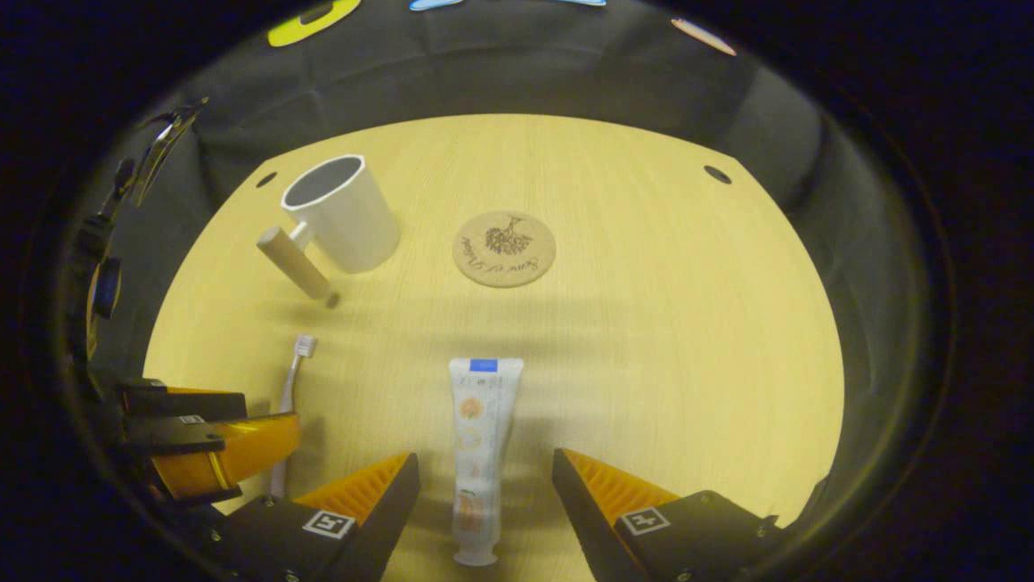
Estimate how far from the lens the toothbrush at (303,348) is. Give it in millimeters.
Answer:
It's about 200 millimeters away.
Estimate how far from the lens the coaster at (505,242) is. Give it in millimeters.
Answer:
It's about 235 millimeters away.
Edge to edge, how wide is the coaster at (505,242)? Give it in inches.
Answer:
Probably around 3.5 inches.
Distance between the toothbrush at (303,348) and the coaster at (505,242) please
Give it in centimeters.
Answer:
Just about 19.9 centimeters.
